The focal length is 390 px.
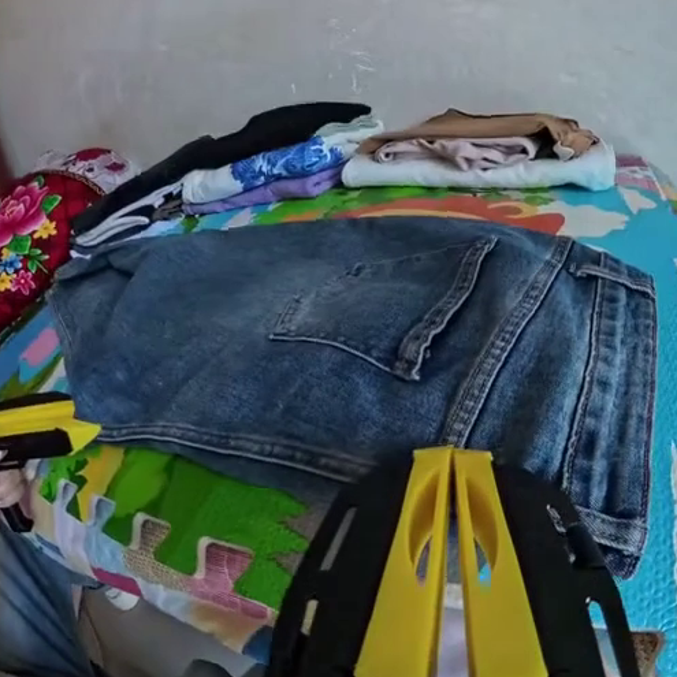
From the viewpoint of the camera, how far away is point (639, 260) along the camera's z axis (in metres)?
0.40

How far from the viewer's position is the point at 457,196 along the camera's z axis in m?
0.69

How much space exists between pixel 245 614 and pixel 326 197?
798 millimetres

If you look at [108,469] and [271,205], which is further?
[271,205]

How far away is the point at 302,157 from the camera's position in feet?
2.65

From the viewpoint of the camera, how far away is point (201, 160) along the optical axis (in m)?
0.99

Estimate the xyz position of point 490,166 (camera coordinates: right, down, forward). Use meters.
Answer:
(0.258, -0.337, 0.670)

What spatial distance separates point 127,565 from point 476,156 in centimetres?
78.7

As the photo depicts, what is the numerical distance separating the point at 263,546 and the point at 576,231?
0.55 metres

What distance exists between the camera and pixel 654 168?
29.51 inches

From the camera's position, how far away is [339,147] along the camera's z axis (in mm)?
856

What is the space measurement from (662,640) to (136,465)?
45.8 centimetres

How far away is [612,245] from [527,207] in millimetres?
186

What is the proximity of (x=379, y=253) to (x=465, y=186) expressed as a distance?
1.268 feet

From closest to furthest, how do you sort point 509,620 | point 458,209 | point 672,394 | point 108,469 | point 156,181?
point 509,620, point 672,394, point 108,469, point 458,209, point 156,181

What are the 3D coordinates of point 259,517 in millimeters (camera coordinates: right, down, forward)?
(-62, 123, 258)

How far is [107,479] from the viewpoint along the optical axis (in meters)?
0.36

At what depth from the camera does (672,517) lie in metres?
0.16

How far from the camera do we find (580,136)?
58.0 centimetres

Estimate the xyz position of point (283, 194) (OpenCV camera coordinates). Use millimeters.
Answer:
(-135, -333, 902)

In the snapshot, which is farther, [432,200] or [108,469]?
[432,200]

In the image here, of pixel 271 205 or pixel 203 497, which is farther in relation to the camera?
pixel 271 205

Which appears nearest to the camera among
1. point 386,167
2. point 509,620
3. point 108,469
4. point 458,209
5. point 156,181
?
point 509,620
